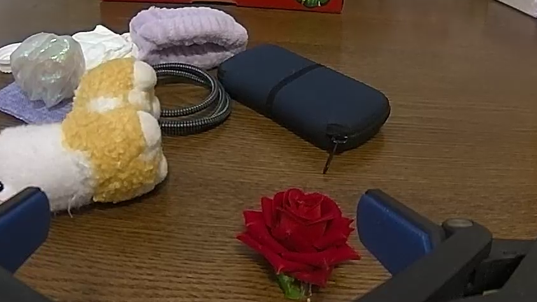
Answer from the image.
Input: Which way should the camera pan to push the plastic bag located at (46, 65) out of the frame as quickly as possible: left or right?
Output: right
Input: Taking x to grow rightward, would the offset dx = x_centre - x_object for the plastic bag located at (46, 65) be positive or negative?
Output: positive
